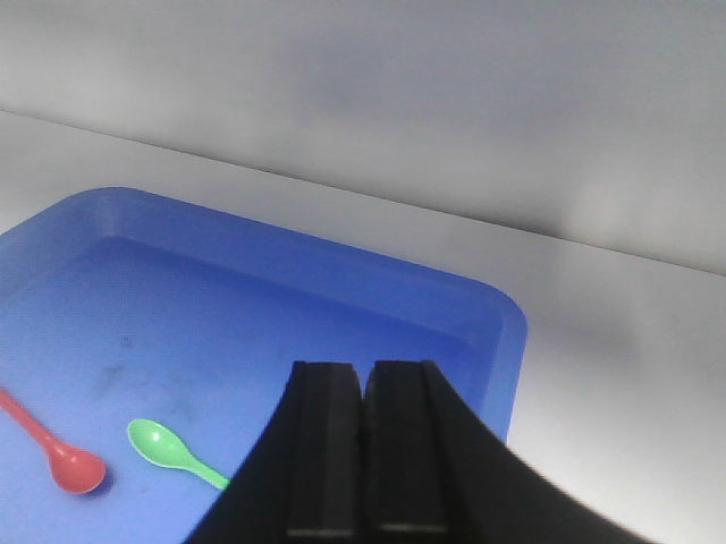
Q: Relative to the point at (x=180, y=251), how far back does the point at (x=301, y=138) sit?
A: 10.6 centimetres
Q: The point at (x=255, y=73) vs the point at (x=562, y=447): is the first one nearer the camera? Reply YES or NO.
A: NO
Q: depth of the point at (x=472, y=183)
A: 47.1 centimetres
